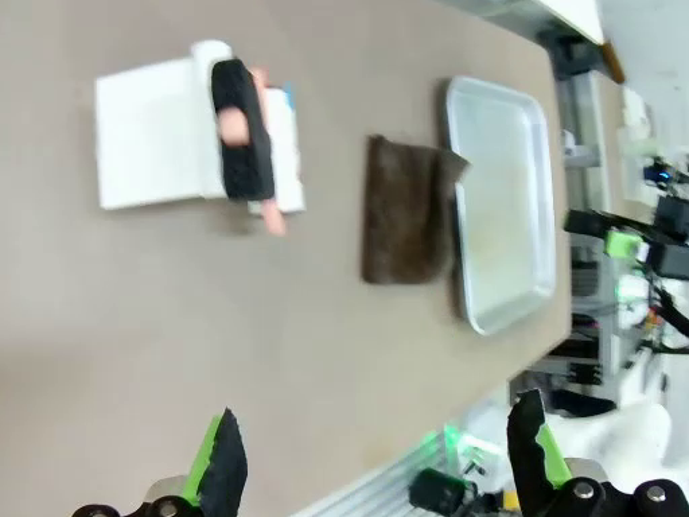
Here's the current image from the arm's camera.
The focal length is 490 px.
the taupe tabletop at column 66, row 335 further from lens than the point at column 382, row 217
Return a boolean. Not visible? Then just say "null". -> False.
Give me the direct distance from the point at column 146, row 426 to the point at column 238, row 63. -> Close to 28.7 centimetres.
